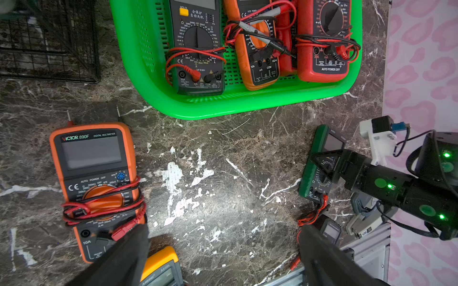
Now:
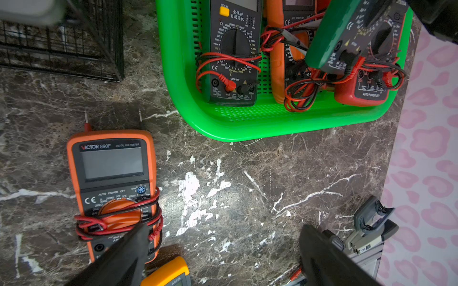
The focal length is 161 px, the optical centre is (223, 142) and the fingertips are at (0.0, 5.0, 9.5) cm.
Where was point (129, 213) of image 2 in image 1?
[111, 198]
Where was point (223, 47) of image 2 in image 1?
[186, 42]
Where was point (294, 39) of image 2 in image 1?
[251, 29]
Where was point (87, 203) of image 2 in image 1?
[70, 190]
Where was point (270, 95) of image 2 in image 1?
[241, 84]
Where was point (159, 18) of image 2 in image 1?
[114, 19]
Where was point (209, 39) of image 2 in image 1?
[172, 37]
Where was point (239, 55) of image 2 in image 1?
[202, 48]
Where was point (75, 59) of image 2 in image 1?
[56, 67]
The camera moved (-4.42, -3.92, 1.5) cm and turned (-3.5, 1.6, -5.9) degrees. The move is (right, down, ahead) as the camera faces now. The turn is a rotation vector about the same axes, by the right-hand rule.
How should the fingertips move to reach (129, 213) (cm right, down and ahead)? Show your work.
Same point in image 1: (111, 198)
Lens distortion: small
With the camera's turn undone = (111, 198) rotated by (3.5, -1.6, 5.9) degrees = (101, 176)
Parallax in y = 176 - 213 = -37 px
Pixels from centre = 176 - 142 = 34 px
Depth = (focal length * move down - pixels from centre * move ahead) / parallax = (161 * (-3.92) - 34 * 1.5) / (-37) = (-631.12 - 51) / (-37) = -682.12 / (-37) = 18.4 cm
Right of the camera ~ -10.8 cm
Down from the camera ~ 7.7 cm
From the fingertips = (right, down, depth) - fingertips = (-10.8, 7.7, 18.4) - (0.0, 5.0, 9.5) = (-10.8, 2.7, 8.9) cm
Would the fingertips close on that exact spot? no
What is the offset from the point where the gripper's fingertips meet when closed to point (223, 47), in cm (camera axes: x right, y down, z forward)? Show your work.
Same point in image 1: (186, 42)
Lens distortion: small
With the camera's turn undone = (186, 42) rotated by (3.5, -1.6, 5.9) degrees = (191, 23)
Parallax in x = 191 - 223 = -32 px
Pixels from centre = 191 - 223 = -32 px
Depth = (focal length * move right - pixels from centre * move ahead) / parallax = (161 * (-4.42) - (-32) * 1.5) / (-32) = (-711.62 - (-48)) / (-32) = -663.62 / (-32) = 20.7 cm
Right of the camera ~ -0.1 cm
Down from the camera ~ -11.5 cm
From the fingertips = (right, down, depth) - fingertips = (-0.1, -11.5, 20.7) - (0.0, 5.0, 9.5) = (-0.1, -16.5, 11.2) cm
Would the fingertips close on that exact spot? no
